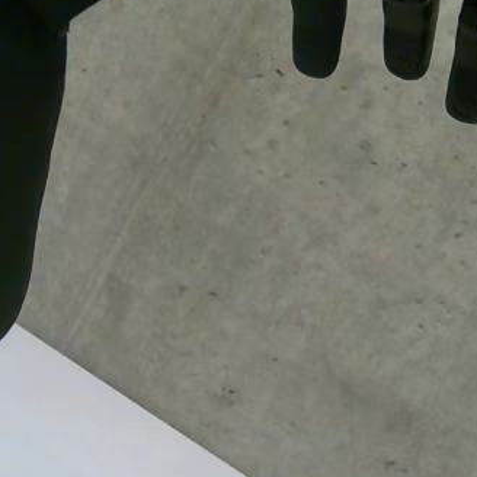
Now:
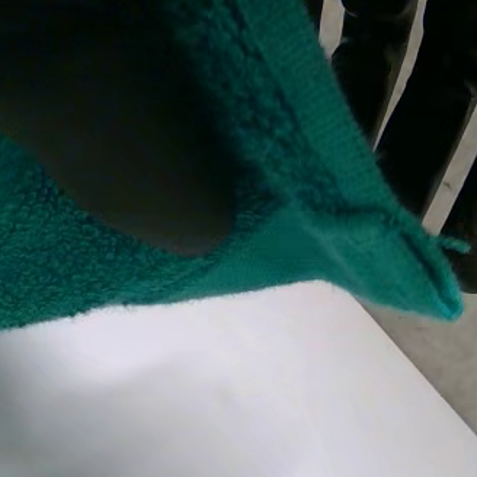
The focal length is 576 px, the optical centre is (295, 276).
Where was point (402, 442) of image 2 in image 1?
out of view
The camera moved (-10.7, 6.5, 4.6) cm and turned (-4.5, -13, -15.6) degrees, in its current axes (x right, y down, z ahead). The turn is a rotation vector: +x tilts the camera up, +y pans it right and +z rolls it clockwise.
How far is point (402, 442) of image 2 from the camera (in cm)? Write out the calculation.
Same point in image 1: out of view, so can't triangulate
Depth by eye ≈ 52.3 cm
